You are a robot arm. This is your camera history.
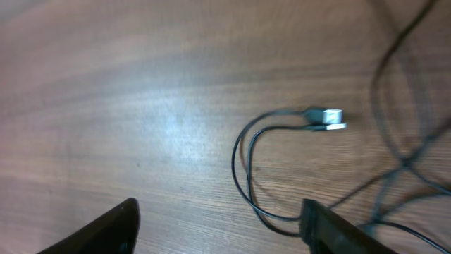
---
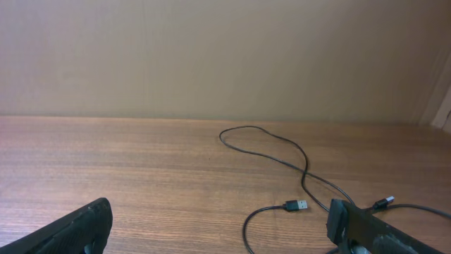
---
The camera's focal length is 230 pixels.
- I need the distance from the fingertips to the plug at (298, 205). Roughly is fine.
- about 278mm
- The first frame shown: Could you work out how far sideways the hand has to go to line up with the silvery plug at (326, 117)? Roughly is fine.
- 98mm to the right
